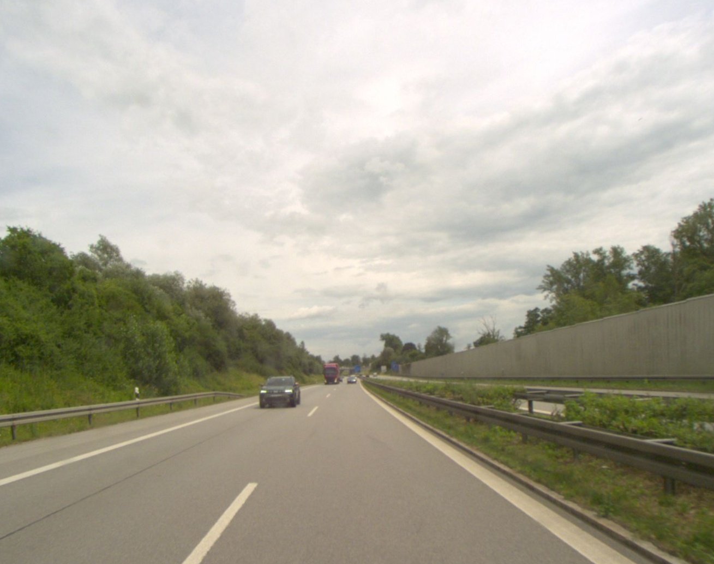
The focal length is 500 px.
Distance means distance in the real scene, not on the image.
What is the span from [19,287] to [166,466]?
2487cm

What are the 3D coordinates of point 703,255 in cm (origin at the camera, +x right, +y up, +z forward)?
(5282, 332, 8132)

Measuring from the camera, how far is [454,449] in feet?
32.8

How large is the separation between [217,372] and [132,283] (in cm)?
1310

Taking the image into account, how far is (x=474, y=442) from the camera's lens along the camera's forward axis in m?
10.2

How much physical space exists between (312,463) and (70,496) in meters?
4.02

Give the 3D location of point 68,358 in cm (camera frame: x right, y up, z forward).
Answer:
(-1560, -410, 2566)

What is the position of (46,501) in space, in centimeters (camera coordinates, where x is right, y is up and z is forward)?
(-437, -303, 628)

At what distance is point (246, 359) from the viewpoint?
240ft

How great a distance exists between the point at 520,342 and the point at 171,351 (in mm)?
34219

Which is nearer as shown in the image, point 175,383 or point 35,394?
point 35,394

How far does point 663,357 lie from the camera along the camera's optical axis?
2869 cm

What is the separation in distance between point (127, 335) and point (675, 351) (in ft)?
109

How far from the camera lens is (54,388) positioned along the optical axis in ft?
75.9

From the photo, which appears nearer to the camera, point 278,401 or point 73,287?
point 278,401

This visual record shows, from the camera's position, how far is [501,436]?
10246 millimetres

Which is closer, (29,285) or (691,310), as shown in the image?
(691,310)

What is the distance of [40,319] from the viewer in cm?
2627

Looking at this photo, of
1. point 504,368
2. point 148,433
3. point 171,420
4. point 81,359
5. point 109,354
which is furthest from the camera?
point 504,368

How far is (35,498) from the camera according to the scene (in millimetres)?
6503

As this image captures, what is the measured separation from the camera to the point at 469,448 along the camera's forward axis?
9.43 metres

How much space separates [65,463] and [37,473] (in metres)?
0.99

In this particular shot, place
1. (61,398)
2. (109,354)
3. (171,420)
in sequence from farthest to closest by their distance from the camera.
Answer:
1. (109,354)
2. (61,398)
3. (171,420)
